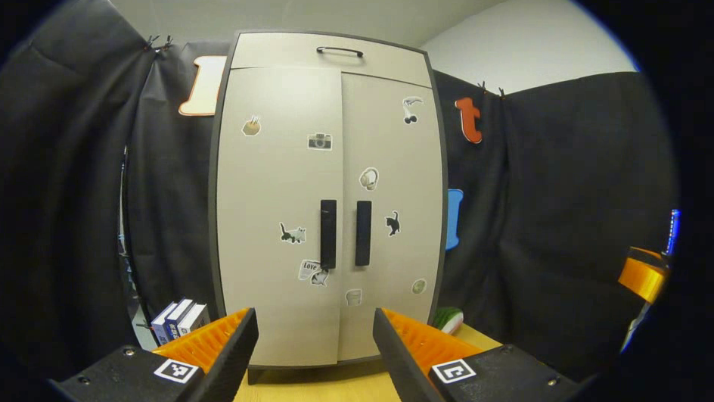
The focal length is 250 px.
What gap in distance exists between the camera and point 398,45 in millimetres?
510

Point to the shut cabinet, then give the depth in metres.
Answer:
(326, 203), 0.418 metres

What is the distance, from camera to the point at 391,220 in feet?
1.586

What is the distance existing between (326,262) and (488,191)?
91.5 cm

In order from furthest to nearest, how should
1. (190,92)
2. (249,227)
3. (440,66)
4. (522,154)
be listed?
1. (440,66)
2. (522,154)
3. (190,92)
4. (249,227)

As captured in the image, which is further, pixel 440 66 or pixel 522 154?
pixel 440 66

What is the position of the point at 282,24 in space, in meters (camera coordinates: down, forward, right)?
(-1.790, 1.523, -0.561)

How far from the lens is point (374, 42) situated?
49.3 cm

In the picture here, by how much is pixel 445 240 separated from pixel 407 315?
0.219m

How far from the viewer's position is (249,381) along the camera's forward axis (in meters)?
0.454

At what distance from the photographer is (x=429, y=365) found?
0.080 m

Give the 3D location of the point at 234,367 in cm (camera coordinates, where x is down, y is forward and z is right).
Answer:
(9.2, 7.9, -5.4)

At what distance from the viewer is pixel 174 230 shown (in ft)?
2.075

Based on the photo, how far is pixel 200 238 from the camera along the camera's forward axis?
664 millimetres

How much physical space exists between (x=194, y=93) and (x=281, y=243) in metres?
0.710

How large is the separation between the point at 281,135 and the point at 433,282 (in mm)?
491

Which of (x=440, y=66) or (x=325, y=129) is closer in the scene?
(x=325, y=129)

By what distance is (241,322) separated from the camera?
0.373ft
